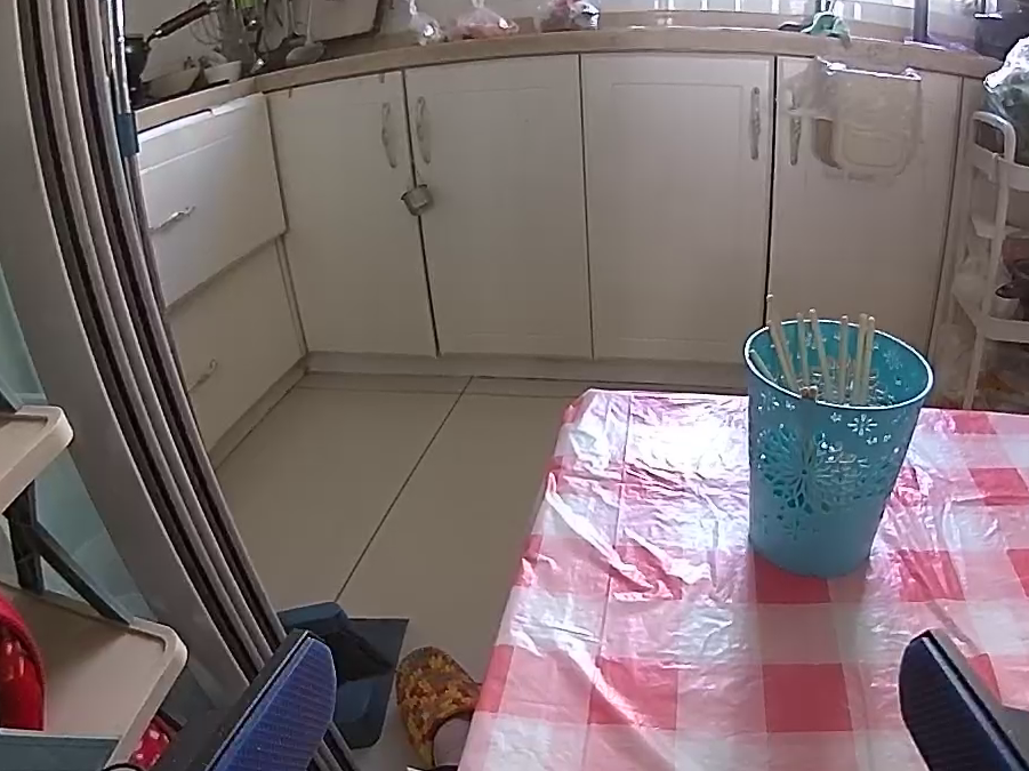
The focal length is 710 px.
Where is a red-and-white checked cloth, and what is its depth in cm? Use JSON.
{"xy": [690, 746], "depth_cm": 39.2}
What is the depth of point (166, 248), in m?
1.072
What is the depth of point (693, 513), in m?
0.582
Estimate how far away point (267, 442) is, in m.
1.462
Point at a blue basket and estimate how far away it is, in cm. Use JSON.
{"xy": [823, 463], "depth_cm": 44.9}
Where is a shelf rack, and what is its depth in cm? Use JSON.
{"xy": [989, 133], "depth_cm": 102.5}
